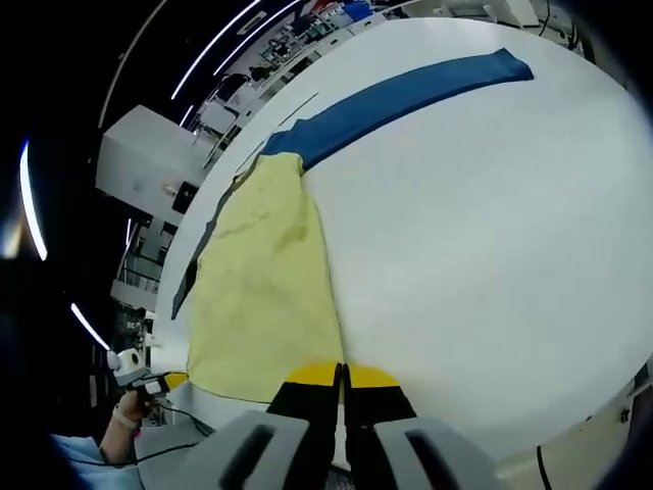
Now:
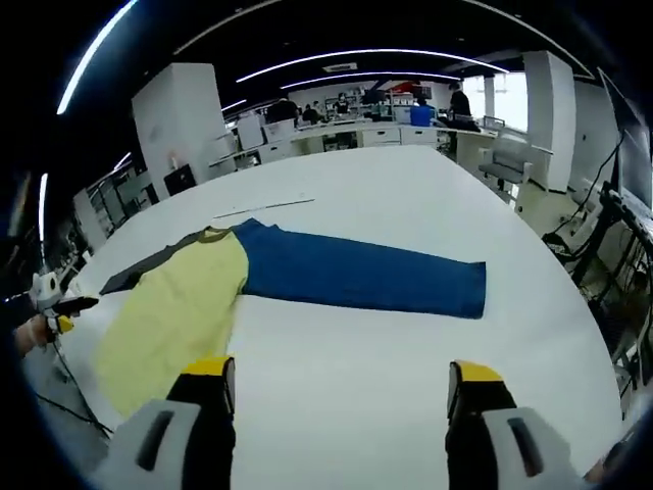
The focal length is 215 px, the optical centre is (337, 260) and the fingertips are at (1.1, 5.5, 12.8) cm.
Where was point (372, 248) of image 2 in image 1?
[399, 77]
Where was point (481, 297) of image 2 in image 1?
[522, 63]
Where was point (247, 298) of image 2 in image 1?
[312, 171]
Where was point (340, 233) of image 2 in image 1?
[362, 87]
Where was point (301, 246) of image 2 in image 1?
[334, 113]
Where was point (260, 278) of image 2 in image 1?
[314, 148]
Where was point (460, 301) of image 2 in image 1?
[507, 70]
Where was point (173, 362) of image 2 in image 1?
[276, 275]
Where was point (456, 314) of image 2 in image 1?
[510, 79]
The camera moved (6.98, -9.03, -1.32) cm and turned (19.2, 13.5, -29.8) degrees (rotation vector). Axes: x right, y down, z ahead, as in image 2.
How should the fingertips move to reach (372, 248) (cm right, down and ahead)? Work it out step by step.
Same point in image 1: (399, 77)
Lens distortion: too large to triangulate
Depth: about 30.0 cm
Right of the camera = (x - centre x) * depth / focal length = (372 - 337) * 30.0 / 215 = 4.9 cm
Down from the camera = (y - centre y) * depth / focal length = (248 - 260) * 30.0 / 215 = -1.7 cm
From the fingertips = (right, down, depth) - fingertips = (4.9, -1.7, 30.0) - (1.1, 5.5, 12.8) = (3.8, -7.2, 17.2) cm
Would the fingertips close on that exact spot? no
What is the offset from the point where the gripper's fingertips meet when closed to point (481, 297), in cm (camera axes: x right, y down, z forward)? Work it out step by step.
Same point in image 1: (522, 63)
Lens distortion: too large to triangulate
Depth: about 19.7 cm
Right of the camera: about 15.8 cm
Down from the camera: about 4.1 cm
From the fingertips = (right, down, depth) - fingertips = (15.8, 4.1, 19.7) - (1.1, 5.5, 12.8) = (14.7, -1.4, 6.9) cm
Would the fingertips close on that exact spot? no
